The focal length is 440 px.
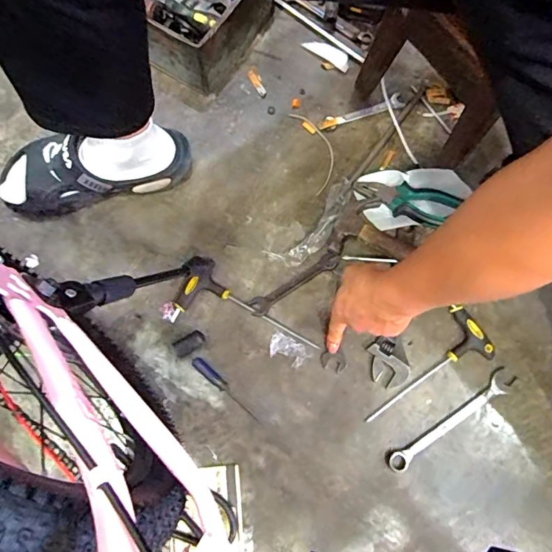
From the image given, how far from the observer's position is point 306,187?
2.235 feet

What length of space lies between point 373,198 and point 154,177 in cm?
32.5

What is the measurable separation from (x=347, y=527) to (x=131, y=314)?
15.99 inches

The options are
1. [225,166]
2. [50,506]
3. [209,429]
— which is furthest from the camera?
[225,166]

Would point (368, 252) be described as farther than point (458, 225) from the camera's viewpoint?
Yes

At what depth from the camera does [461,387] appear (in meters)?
0.616

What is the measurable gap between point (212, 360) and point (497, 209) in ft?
1.411

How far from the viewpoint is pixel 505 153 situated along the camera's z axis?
2.328 ft

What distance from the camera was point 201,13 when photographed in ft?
2.085

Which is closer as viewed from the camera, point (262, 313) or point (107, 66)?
point (107, 66)

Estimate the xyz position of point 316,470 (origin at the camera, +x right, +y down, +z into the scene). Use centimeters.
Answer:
(5.3, 25.7, 59.0)

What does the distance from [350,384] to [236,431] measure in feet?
0.553

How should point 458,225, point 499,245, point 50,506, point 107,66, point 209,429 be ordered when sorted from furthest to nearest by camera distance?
point 209,429 > point 107,66 > point 458,225 > point 499,245 > point 50,506

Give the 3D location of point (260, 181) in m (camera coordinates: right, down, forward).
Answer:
(-0.025, -0.148, 0.683)

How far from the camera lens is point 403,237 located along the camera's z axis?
0.655 metres

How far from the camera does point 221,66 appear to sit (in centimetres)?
68.4

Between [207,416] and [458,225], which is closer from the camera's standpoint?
[458,225]

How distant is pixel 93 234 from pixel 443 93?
0.599 meters

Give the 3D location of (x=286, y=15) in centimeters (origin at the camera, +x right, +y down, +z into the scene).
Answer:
(1.8, -44.9, 74.6)

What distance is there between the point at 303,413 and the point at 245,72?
0.544m

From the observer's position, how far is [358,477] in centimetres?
59.0

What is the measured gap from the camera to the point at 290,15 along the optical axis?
2.456ft

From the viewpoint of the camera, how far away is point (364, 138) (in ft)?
2.312
